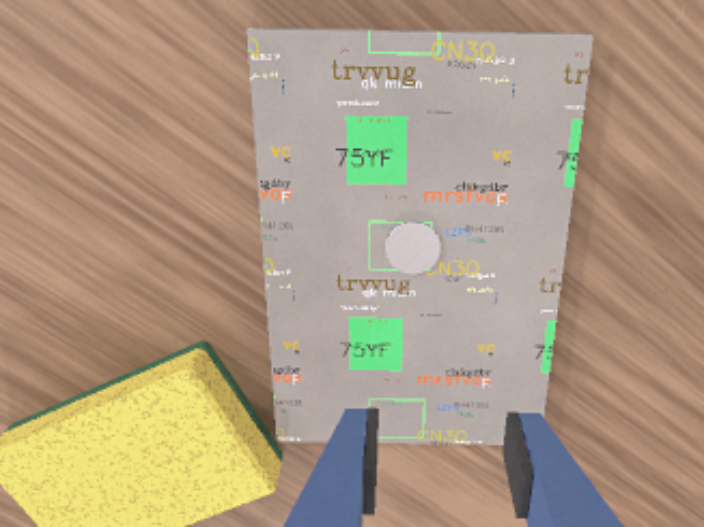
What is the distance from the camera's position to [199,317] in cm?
28.5

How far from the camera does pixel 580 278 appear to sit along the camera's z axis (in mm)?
267

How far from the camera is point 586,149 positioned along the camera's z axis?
0.247 m

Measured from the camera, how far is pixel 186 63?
0.246 meters

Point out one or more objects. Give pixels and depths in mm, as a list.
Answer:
- coin [412,248]: 253 mm
- sponge [138,457]: 283 mm
- book [440,166]: 243 mm

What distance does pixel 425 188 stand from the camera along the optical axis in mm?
246

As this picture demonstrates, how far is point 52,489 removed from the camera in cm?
29.2

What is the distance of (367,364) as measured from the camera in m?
0.277
